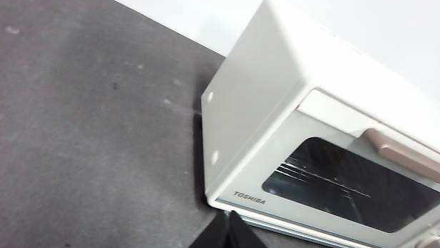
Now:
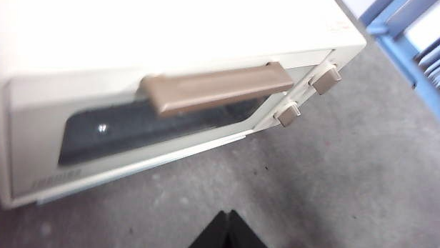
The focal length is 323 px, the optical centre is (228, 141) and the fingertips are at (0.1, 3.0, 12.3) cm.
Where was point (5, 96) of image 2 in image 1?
[304, 97]
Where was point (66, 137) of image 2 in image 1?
[288, 158]
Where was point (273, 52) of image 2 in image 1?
out of view
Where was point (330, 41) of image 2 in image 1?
out of view
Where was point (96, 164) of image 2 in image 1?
[277, 203]
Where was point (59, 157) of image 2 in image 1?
[268, 178]
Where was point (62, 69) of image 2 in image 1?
[339, 94]
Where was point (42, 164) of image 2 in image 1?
[257, 176]
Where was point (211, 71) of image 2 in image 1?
[408, 146]
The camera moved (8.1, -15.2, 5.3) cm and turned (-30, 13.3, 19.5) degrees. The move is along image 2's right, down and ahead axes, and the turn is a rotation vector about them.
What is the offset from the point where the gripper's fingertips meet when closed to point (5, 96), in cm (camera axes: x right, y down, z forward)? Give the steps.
Same point in image 1: (304, 97)
Lens distortion: small
Corrected for the turn = (304, 97) rotated by (30, -13.3, -19.5) degrees = (180, -120)
Parallax in y = -120 - 96 = -216 px
Pixels from centre = -120 - 141 = -261 px
Depth = (focal length * move down - pixels from centre * move ahead) / parallax = (323 * (-15.2) - (-261) * 5.3) / (-216) = (-4909.6 - (-1383.3)) / (-216) = -3526.3 / (-216) = 16.3 cm
Right of the camera = (x - centre x) * depth / focal length = (5 - 228) * 16.3 / 323 = -11.3 cm
Down from the camera = (y - centre y) * depth / focal length = (96 - 141) * 16.3 / 323 = -2.3 cm
Offset = (right, down, depth) - fingertips = (-11.3, -2.3, 16.3) - (0.1, 3.0, 12.3) = (-11.4, -5.3, 4.0) cm
Is that point where the fingertips would close? no
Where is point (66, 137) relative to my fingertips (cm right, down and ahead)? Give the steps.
Same point in image 1: (288, 158)
Lens distortion: small
Corrected for the turn = (288, 158) rotated by (30, -13.3, -19.5) degrees = (186, -30)
Parallax in y = -30 - 137 = -167 px
Pixels from centre = -30 - 141 = -171 px
Depth = (focal length * move down - pixels from centre * move ahead) / parallax = (323 * (-15.2) - (-171) * 5.3) / (-167) = (-4909.6 - (-906.3)) / (-167) = -4003.3 / (-167) = 24.0 cm
Right of the camera = (x - centre x) * depth / focal length = (66 - 228) * 24.0 / 323 = -12.0 cm
Down from the camera = (y - centre y) * depth / focal length = (137 - 141) * 24.0 / 323 = -0.3 cm
Offset = (right, down, depth) - fingertips = (-12.0, -0.3, 24.0) - (0.1, 3.0, 12.3) = (-12.1, -3.3, 11.7) cm
Is that point where the fingertips would close? no
